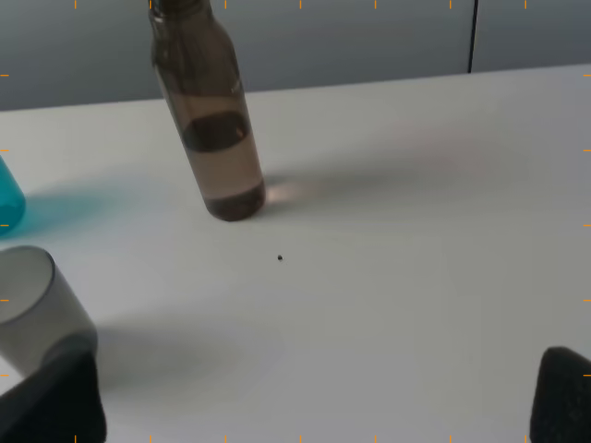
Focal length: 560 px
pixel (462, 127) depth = 607 millimeters
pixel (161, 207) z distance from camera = 576 millimeters
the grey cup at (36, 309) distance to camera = 378 millimeters
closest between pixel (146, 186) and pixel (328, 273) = Pixel (328, 273)
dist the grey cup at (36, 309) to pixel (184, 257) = 161 millimeters
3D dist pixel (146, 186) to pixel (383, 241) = 263 millimeters
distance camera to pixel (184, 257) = 522 millimeters
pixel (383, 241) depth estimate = 506 millimeters
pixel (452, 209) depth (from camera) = 527 millimeters
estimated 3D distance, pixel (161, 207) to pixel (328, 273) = 198 millimeters
